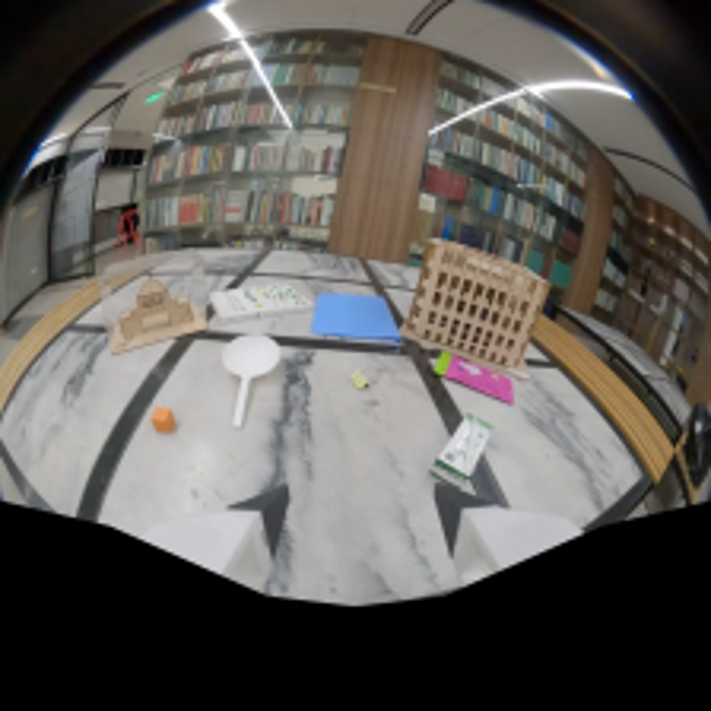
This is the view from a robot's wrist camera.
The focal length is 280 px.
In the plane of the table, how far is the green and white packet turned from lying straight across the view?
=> 51°
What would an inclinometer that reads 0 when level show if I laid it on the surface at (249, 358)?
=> 15°
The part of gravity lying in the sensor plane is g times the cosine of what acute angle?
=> 30°
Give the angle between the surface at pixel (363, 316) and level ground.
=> 3°
